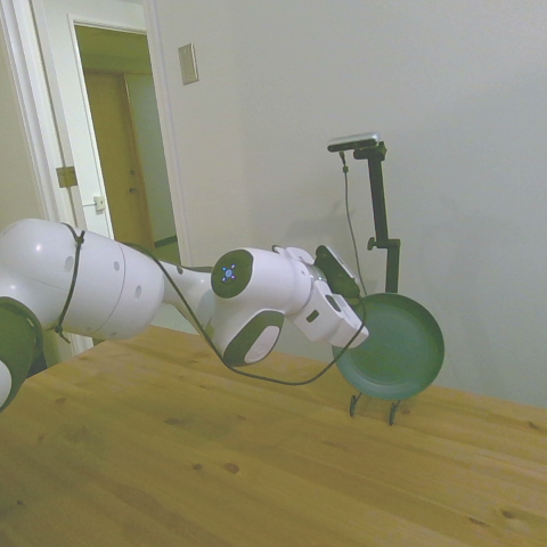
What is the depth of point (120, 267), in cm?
44.7
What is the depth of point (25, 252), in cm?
39.1
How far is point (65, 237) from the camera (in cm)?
41.8
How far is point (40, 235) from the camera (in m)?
0.403
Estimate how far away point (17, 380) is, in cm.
35.9
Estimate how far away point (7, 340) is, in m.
0.346
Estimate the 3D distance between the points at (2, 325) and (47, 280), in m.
0.063
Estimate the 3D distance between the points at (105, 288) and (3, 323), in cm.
10.4
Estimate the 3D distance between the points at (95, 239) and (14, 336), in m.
0.131
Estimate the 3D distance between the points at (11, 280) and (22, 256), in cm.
2.3
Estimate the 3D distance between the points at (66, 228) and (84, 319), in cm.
9.1
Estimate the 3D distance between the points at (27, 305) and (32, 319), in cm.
1.9
